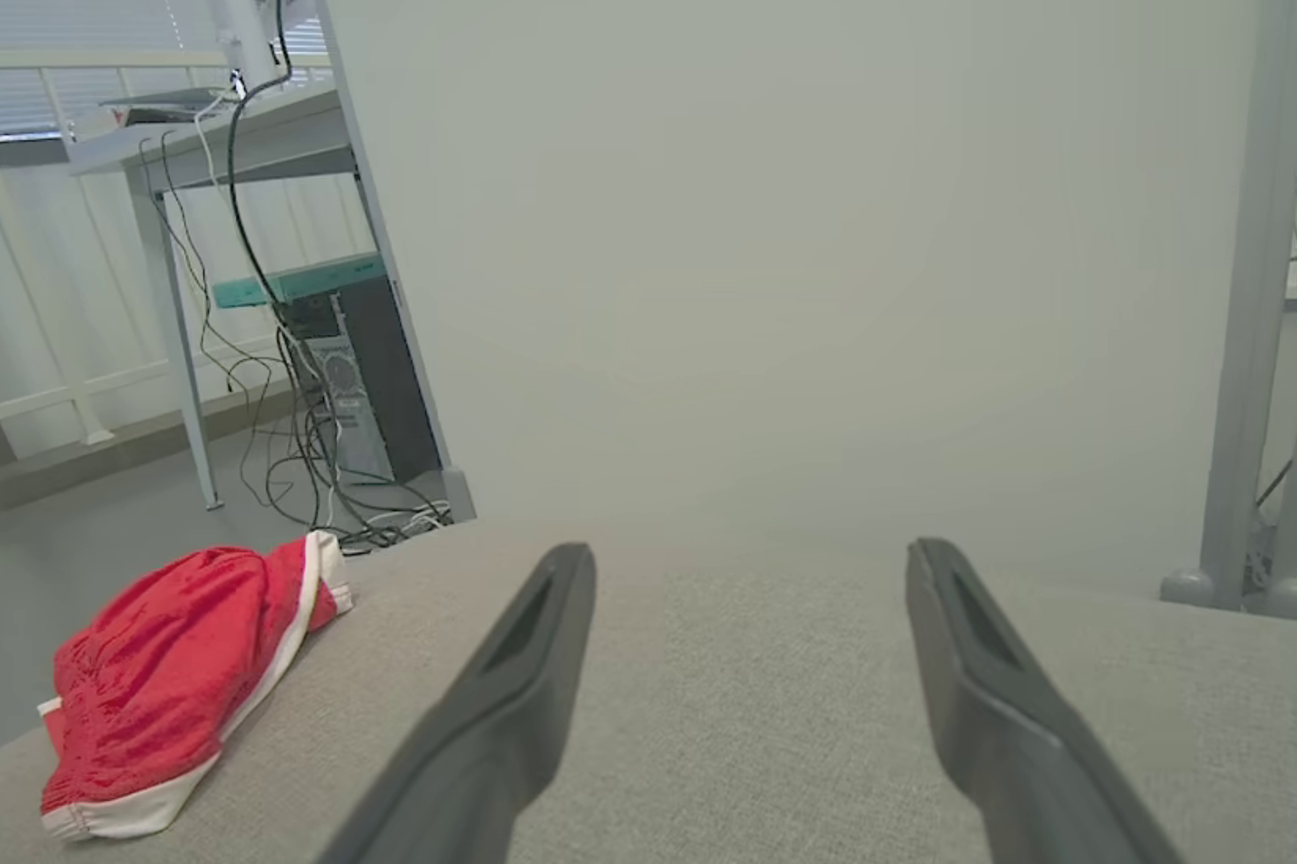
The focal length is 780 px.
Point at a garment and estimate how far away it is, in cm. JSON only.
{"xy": [169, 671], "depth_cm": 34.8}
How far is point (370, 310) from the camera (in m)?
1.80
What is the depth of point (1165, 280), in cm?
57.5
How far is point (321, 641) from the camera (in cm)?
42.8
